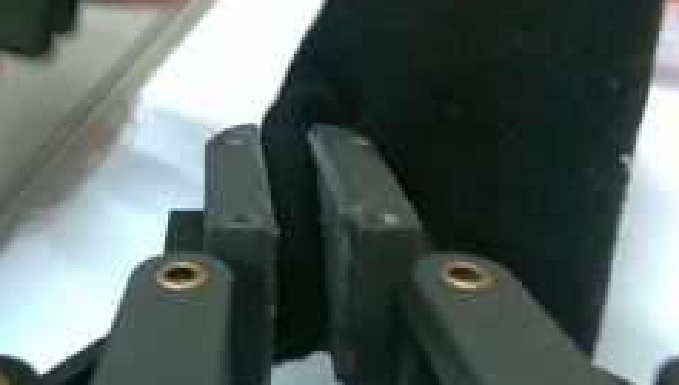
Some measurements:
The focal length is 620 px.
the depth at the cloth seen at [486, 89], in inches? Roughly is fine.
4 in
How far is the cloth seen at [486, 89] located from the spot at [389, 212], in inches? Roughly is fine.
1 in
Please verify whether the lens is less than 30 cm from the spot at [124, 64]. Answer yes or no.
Yes
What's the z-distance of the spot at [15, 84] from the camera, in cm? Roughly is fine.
21 cm
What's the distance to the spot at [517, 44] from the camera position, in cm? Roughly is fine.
9 cm
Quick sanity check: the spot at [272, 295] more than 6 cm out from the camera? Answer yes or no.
Yes
